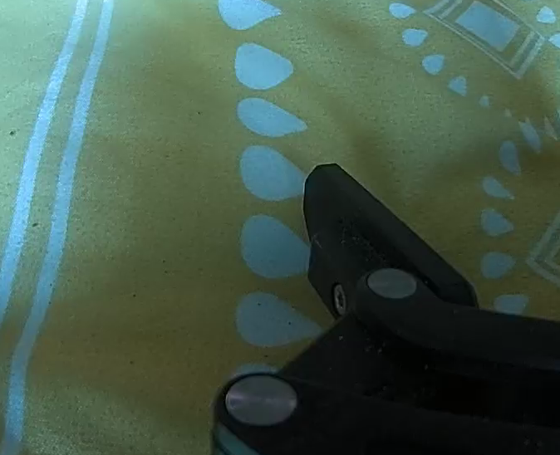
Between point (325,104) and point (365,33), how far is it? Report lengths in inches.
3.4 in

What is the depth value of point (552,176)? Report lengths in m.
0.335 m

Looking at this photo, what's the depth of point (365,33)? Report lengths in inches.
15.2 in

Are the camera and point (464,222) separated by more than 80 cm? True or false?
false

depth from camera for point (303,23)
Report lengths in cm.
37.6 cm

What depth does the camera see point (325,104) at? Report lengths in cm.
34.6 cm

